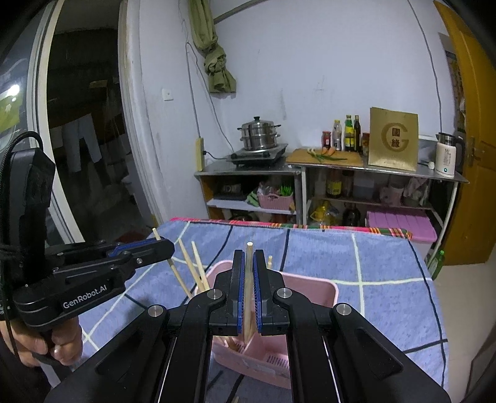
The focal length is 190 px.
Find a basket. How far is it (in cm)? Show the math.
Position in the image: (271, 202)
Opposite edges: (258, 201), (292, 202)
Size in pixels = √((292 - 258)² + (202 - 201)²) = 34 px
Actual size ≈ 22.0 cm
Depth = focal length × actual size / size in pixels = 190 × 22.0 / 34 = 122.9 cm
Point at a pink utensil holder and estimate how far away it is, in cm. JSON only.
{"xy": [266, 368], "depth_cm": 14.6}
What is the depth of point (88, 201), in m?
2.45
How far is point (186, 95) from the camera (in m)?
1.12
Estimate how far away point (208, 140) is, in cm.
138.1
